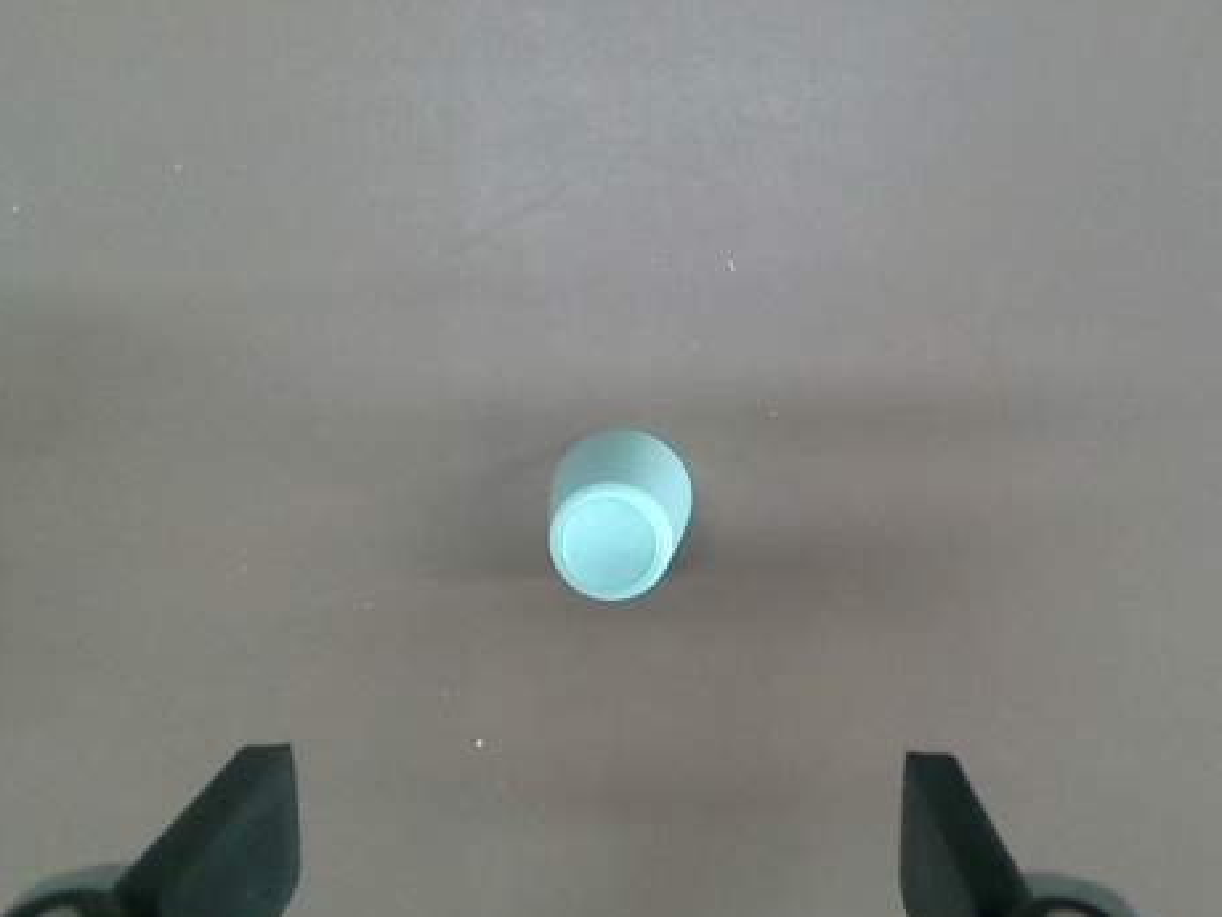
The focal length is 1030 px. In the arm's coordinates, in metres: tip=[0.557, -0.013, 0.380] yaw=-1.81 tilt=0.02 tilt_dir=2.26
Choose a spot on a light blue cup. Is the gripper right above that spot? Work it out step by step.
Light blue cup: pixel (622, 493)
Going straight down, the gripper lands at: (661, 418)
Gap right in the image ≈ -0.016 m
Gap up in the image ≈ -0.020 m
Image right, in the arm's axes = (cos(yaw), sin(yaw)) = (cos(-1.81), sin(-1.81)) = (-0.237, -0.972)
Image up, in the arm's axes = (-sin(yaw), cos(yaw)) = (0.972, -0.237)
Move = gap right × image right + gap up × image up = -0.016 × (-0.237, -0.972) + (-0.020) × (0.972, -0.237) = (-0.016, 0.020) m
Target = tip + move = (0.557, -0.013) + (-0.016, 0.020) = (0.541, 0.007) m
Distance to move = √((-0.016)² + 0.020²) = 0.026 m
Lined up (within 0.02 m)? 0.026 ≥ 0.02, so no
